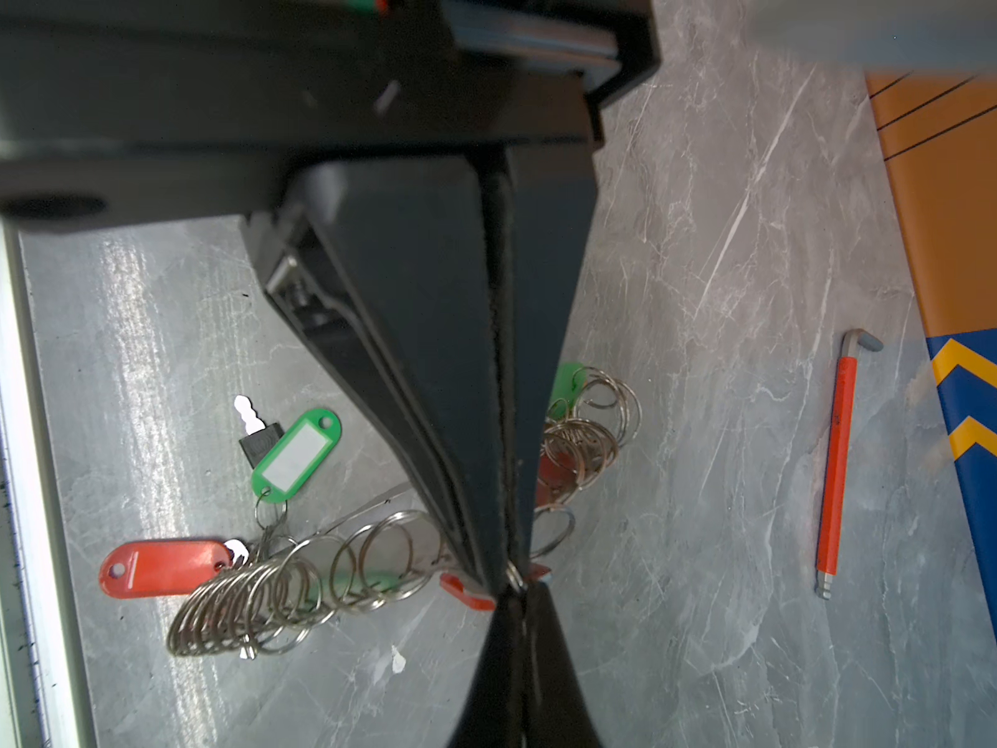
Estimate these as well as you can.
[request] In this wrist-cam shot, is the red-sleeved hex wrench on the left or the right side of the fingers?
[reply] Right.
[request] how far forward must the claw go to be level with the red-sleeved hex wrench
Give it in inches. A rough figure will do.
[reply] Approx. 9 inches.
